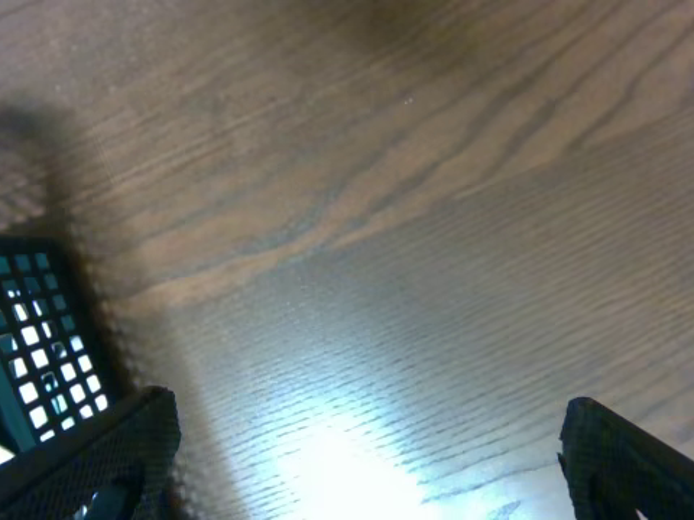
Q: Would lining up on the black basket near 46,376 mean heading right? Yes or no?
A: No.
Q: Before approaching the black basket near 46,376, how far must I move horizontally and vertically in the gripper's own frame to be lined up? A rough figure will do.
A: Left: 16cm, then down: 8cm.
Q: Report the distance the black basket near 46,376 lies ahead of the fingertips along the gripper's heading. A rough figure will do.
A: 11cm.
